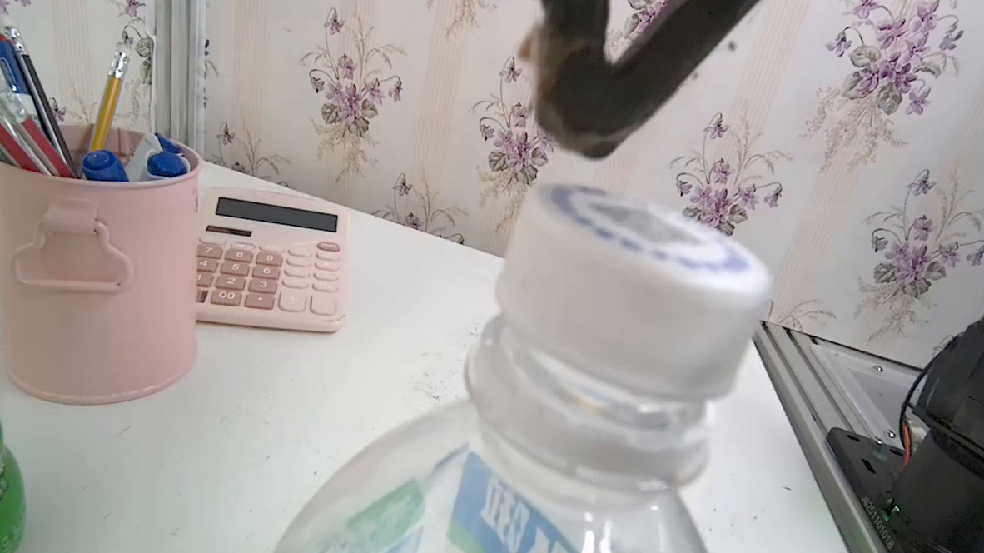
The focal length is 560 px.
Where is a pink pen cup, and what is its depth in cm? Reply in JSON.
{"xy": [92, 244], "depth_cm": 25.9}
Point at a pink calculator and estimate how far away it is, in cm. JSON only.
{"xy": [270, 244], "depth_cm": 45.6}
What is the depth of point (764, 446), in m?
0.429
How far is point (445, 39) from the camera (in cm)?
63.3
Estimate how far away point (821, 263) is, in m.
0.644
